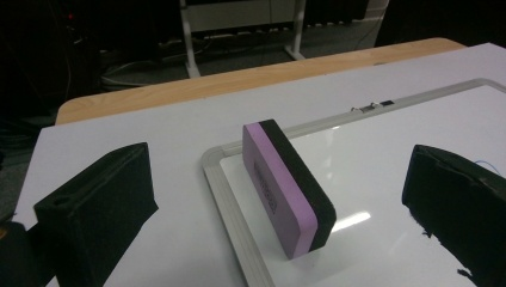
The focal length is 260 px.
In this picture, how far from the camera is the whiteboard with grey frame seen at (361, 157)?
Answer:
269 mm
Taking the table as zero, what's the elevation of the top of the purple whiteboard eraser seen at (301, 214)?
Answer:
60 mm
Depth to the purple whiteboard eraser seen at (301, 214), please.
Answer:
161 mm
